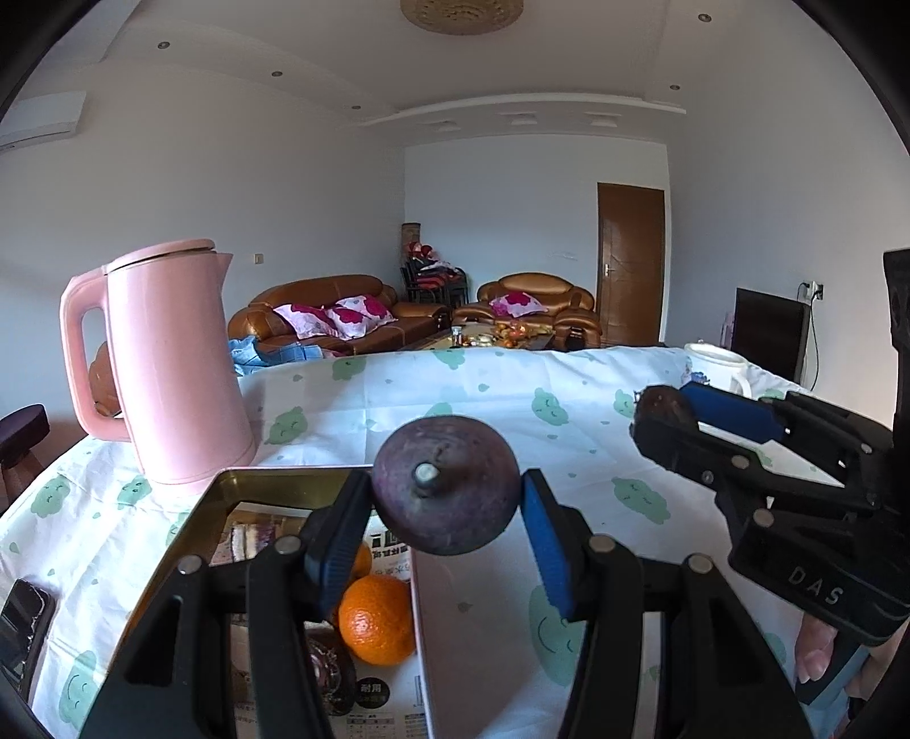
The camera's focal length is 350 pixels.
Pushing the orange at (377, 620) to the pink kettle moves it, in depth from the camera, farther
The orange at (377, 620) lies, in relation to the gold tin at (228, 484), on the right side of it in the image.
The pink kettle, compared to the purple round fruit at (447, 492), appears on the left side in the image.
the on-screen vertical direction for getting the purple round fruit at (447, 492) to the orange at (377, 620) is down
